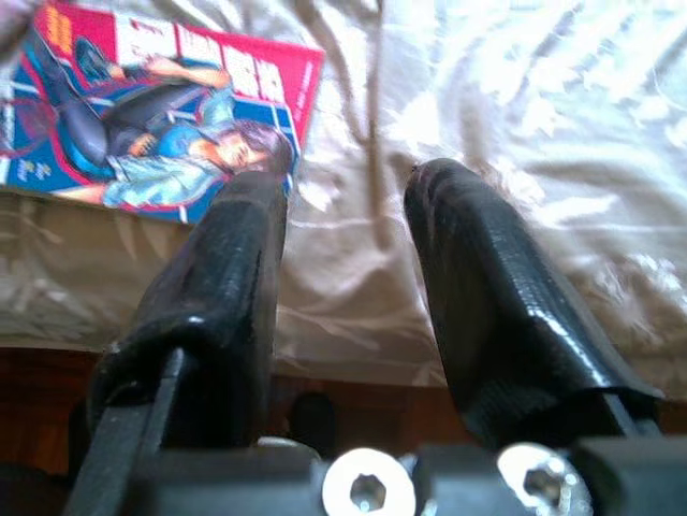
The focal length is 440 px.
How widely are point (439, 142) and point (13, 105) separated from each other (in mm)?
296

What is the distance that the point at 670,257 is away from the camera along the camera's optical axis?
298mm

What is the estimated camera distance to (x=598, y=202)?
0.303 meters

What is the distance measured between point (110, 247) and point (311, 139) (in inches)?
6.21

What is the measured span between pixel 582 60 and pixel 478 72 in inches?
3.32

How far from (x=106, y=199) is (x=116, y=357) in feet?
0.825

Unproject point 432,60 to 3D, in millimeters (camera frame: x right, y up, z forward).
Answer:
(67, 145, 324)

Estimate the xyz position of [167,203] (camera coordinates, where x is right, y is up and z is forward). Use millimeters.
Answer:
(-115, 33, 283)

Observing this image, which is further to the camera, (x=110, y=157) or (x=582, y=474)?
(x=110, y=157)

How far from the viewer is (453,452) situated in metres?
0.056

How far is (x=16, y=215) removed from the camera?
29.1 cm

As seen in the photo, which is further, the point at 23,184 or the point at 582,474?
the point at 23,184

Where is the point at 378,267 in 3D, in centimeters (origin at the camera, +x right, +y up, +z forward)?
(2.4, -0.9, 29.5)

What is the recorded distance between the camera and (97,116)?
295mm

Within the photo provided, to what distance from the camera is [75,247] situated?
295mm

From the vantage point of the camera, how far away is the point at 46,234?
0.293 meters

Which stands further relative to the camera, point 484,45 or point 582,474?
point 484,45

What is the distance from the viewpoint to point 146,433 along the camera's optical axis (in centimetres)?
6.0

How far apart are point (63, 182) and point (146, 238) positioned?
6.3cm

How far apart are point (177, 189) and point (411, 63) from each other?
19.3 centimetres

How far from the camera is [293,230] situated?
0.294 metres
